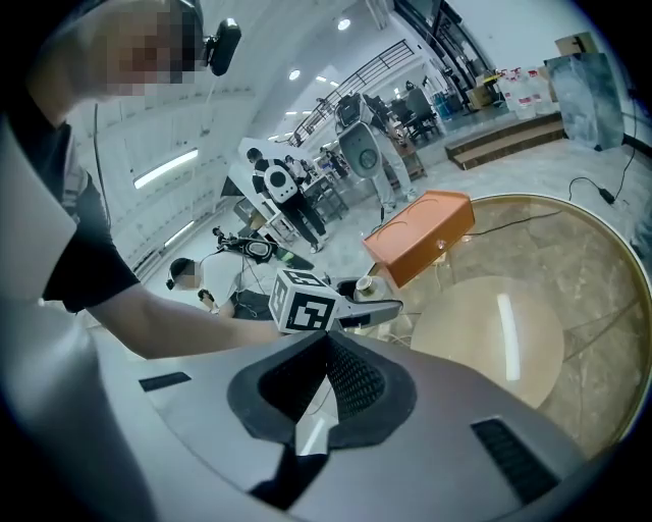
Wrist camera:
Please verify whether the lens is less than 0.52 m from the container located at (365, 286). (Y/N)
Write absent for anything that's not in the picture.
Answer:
Y
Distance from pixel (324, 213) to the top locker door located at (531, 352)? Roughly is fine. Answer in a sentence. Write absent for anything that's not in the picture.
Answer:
absent
